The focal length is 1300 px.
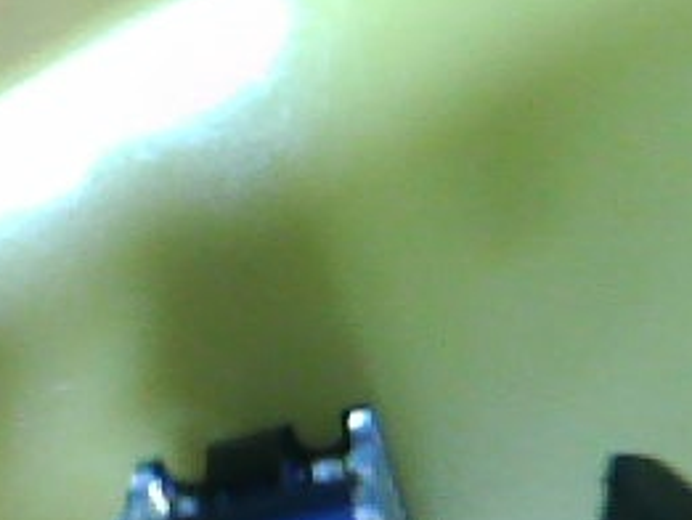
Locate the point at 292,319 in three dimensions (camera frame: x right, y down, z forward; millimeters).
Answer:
(-6, 7, 155)

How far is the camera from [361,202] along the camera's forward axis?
0.152 meters

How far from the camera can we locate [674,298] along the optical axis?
0.155 metres

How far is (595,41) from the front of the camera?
5.79 inches

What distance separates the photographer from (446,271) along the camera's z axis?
0.154 meters

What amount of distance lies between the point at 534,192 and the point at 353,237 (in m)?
0.021

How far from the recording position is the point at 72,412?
0.518 feet

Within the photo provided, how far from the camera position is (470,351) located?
0.157 metres

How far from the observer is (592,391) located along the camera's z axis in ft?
0.520

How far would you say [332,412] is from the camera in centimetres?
15.9

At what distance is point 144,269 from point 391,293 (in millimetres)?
29

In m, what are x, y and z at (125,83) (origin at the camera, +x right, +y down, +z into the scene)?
(-0.025, -0.020, 0.147)

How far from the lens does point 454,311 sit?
0.156 metres

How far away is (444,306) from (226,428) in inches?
1.19

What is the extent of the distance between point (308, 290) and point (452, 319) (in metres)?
0.017

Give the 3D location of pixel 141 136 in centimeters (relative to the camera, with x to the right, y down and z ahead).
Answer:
(-2.3, -1.4, 14.9)

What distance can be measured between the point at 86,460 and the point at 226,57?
2.07 inches
